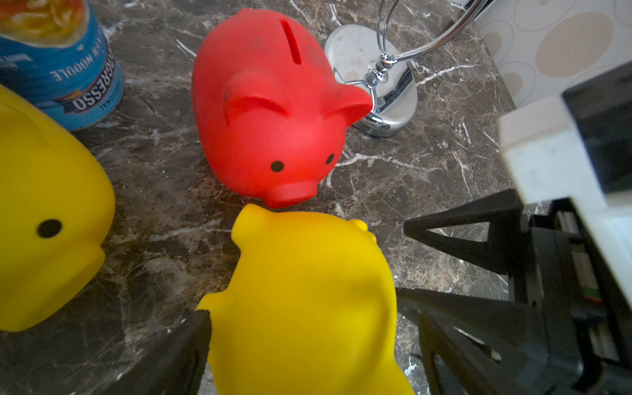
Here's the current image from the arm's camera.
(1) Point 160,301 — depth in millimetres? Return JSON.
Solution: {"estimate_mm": 150}
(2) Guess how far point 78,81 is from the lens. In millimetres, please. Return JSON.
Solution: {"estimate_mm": 133}
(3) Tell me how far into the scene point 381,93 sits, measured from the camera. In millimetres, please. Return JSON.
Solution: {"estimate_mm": 275}
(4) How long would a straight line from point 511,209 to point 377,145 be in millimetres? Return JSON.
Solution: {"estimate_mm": 158}
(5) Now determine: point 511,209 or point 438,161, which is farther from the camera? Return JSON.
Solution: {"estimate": "point 438,161"}
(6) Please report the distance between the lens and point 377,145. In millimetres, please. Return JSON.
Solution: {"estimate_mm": 277}
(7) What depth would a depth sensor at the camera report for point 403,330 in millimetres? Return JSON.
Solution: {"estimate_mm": 222}
